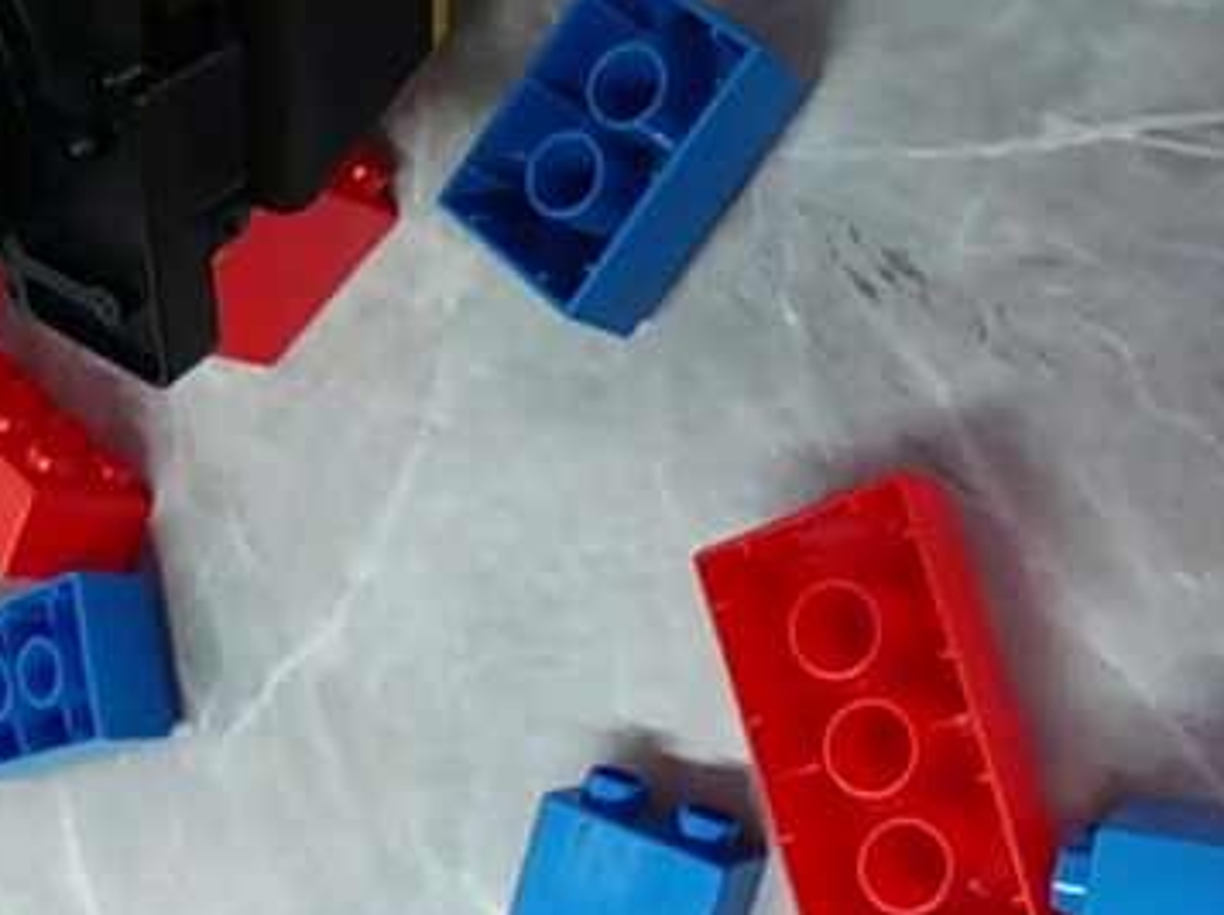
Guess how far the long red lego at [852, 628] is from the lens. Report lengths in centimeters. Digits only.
18.7

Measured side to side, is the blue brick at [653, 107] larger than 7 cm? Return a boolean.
False

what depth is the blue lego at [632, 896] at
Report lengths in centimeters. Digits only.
19.9

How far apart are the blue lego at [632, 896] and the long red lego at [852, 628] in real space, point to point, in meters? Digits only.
0.051

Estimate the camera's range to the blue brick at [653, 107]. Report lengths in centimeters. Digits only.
20.6

